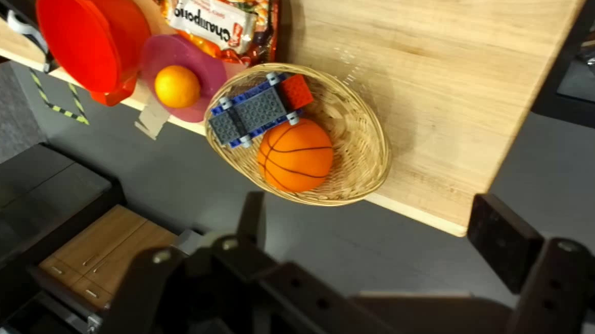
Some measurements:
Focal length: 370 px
(1) How much extra distance from the camera does the smooth orange fruit at pixel (176, 86) have compared with the noodle packet at pixel (218, 19) in centimetres? A rough figure will do. Tell me briefly.
Solution: By about 8 cm.
(2) Which one is deeper in the image, the light wicker basket at pixel (355, 149) or the spot at (278, 275)? Tell me briefly.
Solution: I'd go with the light wicker basket at pixel (355, 149).
(3) is the purple bowl at pixel (209, 71) more distant from the lens than the small ball at pixel (296, 154)
Solution: Yes.
(4) Could you estimate how far the bright red bowl at pixel (82, 43) is from the camera in centimetres? A rough figure will do. Tell me briefly.
Solution: I'd say 54 cm.
(5) Calculate the distance from the blue-grey brick toy at pixel (256, 114) to the light wicker basket at pixel (355, 149). Answer in centimetres. A rough figure will do. Tell me briefly.
Solution: I'd say 12 cm.
(6) What is the distance between the camera and the blue-grey brick toy at pixel (256, 114) in centimetres? A rough figure will do. Tell me briefly.
Solution: About 39 cm.
(7) Quick one: depth of the spot at (341, 5) in centimetres? A rough figure will do. Tell me briefly.
Solution: Roughly 37 cm from the viewpoint.
(8) please estimate depth for the spot at (577, 330)
Answer in centimetres. A rough figure will do. Tell me briefly.
Solution: Approximately 7 cm.
